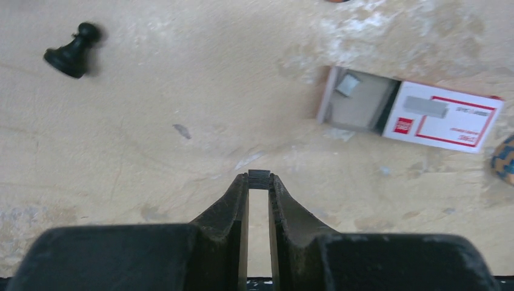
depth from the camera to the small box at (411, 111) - 6.4 inches.
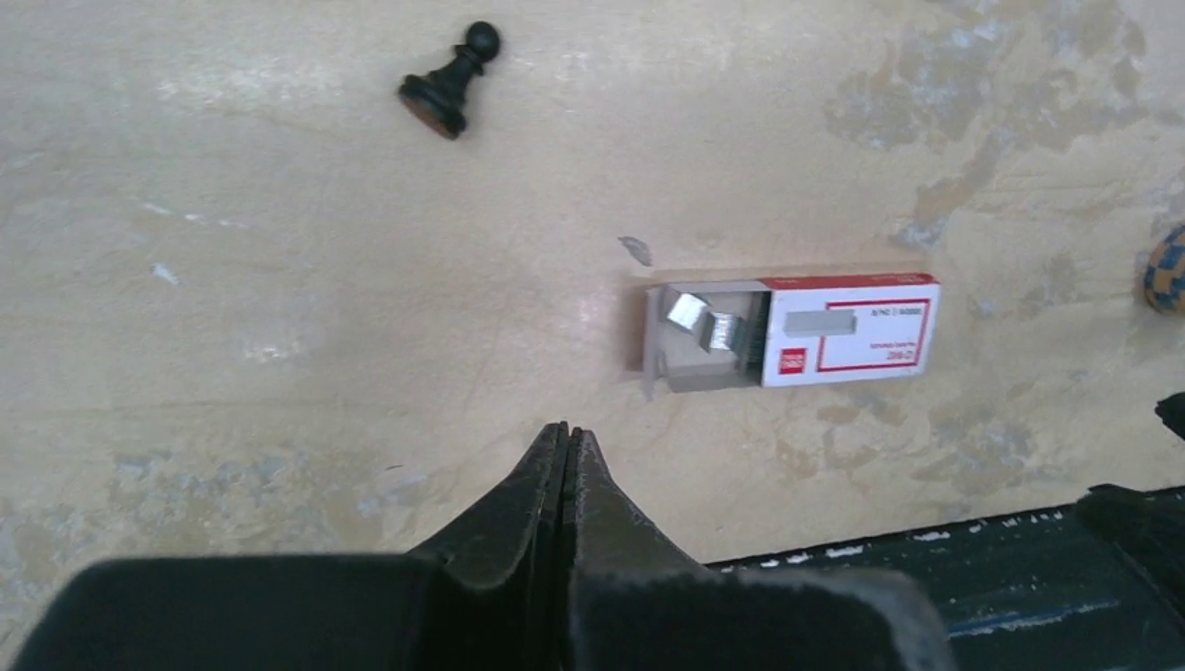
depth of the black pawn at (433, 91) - 6.3 inches.
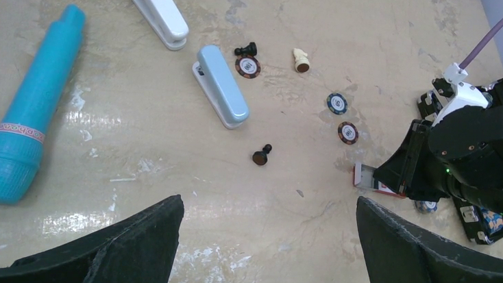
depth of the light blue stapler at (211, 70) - 14.4 inches.
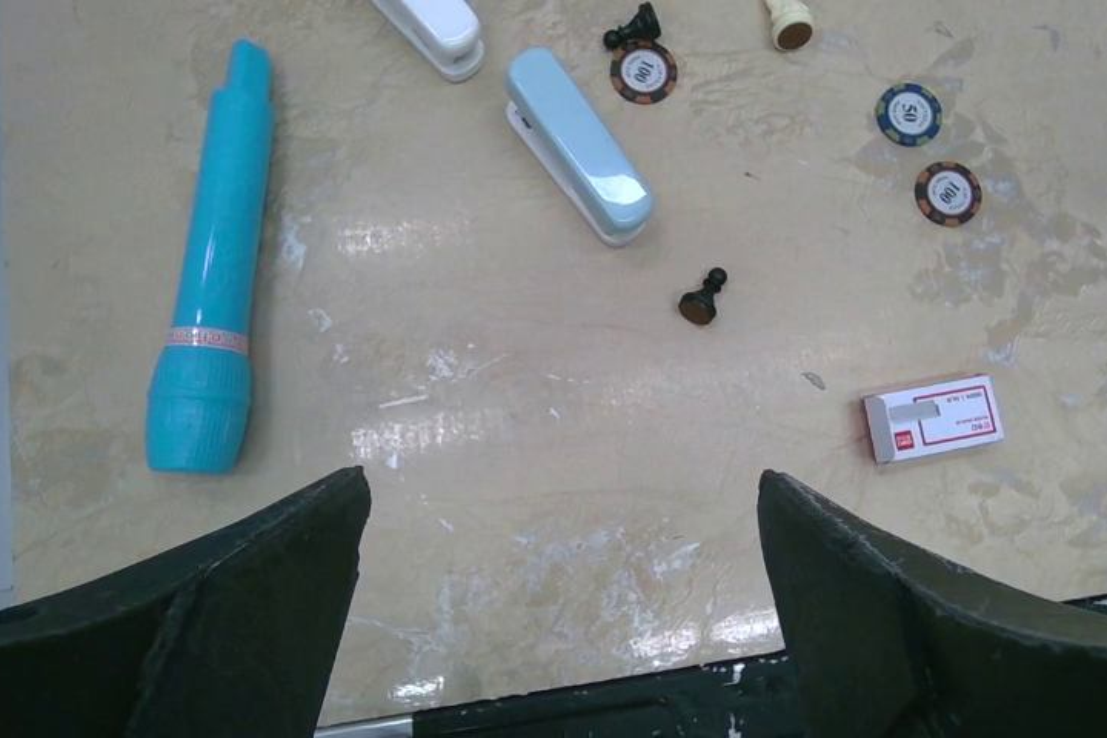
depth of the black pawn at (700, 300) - 14.0 inches.
